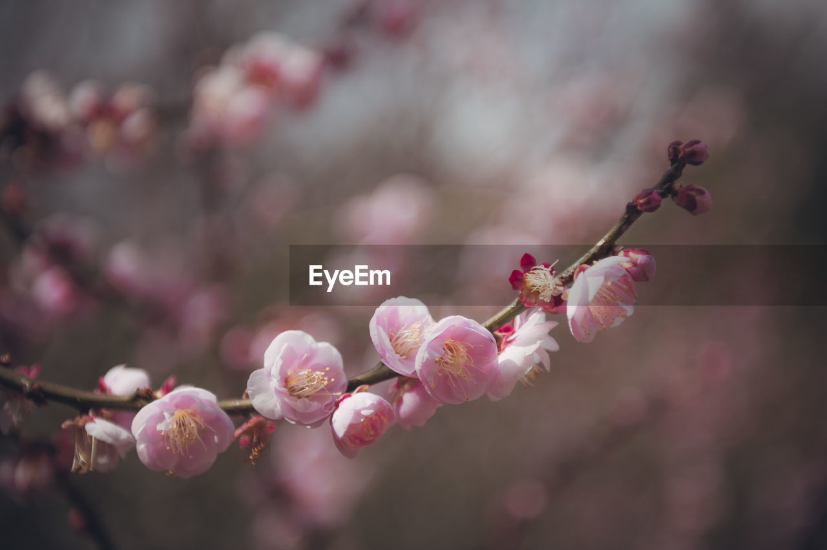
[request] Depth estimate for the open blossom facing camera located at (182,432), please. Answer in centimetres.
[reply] 13.0 cm or so.
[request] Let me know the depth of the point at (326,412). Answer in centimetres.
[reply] Maybe 12.8 cm.
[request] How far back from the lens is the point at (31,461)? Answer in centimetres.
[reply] It's about 15.6 cm away.
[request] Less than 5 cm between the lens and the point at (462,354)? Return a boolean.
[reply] false
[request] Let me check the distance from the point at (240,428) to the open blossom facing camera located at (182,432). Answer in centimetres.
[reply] My estimate is 1.5 cm.
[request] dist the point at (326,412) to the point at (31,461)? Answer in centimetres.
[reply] Straight line: 9.9 cm.
